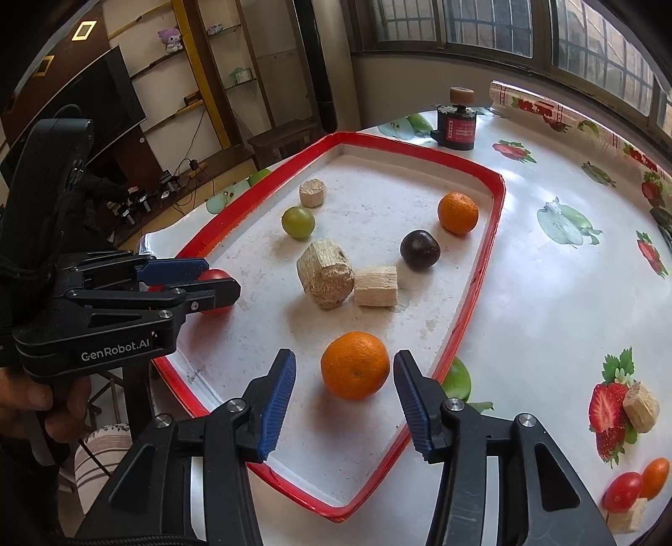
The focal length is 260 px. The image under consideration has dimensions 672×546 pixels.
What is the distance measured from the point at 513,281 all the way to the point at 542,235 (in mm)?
77

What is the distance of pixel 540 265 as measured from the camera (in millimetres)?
171

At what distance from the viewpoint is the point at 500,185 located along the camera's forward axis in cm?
20.0

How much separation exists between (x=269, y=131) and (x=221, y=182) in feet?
1.50

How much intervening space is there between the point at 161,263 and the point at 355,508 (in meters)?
0.19

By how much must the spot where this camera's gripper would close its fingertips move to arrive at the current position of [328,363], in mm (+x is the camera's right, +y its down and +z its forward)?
(-8, 0, -7)

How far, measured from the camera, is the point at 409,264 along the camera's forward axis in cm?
17.8

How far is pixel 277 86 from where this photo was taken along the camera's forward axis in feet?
4.75

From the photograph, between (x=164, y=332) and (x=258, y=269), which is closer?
(x=164, y=332)

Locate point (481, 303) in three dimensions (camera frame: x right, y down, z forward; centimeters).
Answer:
(9.7, 1.0, 16.2)

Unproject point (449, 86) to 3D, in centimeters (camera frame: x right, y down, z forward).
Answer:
(61.9, -117.3, 105.8)

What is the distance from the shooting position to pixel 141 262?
0.473ft

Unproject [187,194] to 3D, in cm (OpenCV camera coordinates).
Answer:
(-97.7, -59.7, 134.2)

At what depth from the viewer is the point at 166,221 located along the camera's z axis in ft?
4.43

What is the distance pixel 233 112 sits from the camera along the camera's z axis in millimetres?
1441

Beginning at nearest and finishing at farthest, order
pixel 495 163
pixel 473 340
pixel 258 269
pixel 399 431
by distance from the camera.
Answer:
pixel 399 431, pixel 473 340, pixel 258 269, pixel 495 163

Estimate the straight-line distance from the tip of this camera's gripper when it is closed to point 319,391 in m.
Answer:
0.03

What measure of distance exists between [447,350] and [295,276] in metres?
0.12

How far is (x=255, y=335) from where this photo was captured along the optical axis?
165 millimetres

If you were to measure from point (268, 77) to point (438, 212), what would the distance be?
199.1cm

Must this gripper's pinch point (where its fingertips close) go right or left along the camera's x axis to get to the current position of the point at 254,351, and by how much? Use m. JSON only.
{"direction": "left", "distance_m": 0.058}

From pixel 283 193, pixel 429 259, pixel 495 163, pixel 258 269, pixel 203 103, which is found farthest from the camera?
pixel 203 103

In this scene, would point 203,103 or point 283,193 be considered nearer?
point 283,193

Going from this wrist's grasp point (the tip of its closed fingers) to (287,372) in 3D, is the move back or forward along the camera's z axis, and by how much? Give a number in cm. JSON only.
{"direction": "back", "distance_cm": 2.2}

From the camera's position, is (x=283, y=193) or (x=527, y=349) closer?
(x=527, y=349)

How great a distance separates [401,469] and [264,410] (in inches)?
3.43

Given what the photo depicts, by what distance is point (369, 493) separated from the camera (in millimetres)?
84
